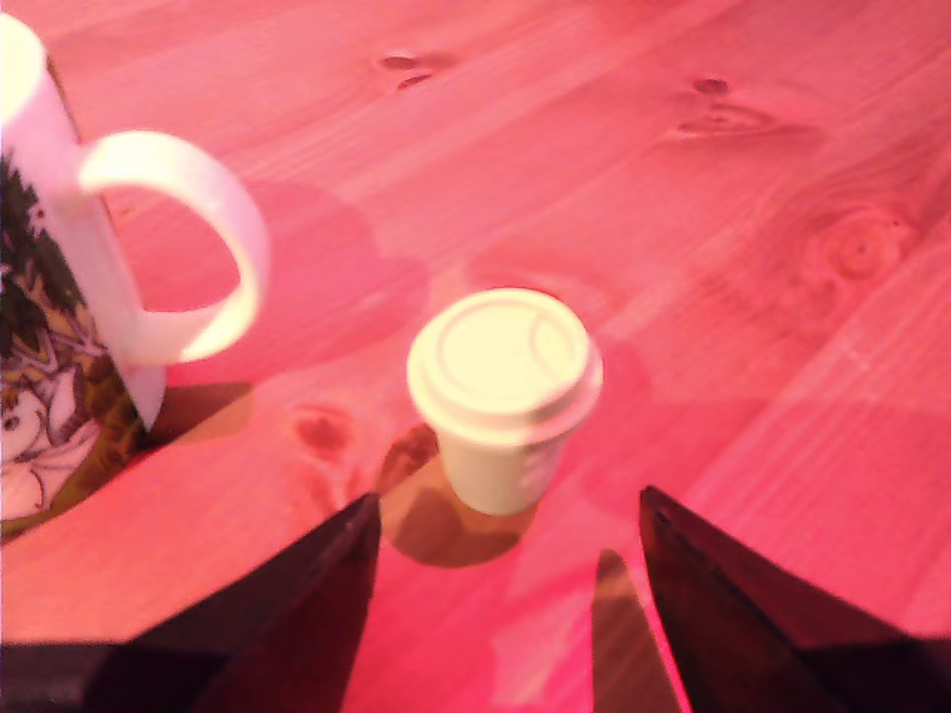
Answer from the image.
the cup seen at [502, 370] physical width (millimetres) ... 34
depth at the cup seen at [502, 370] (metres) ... 0.120
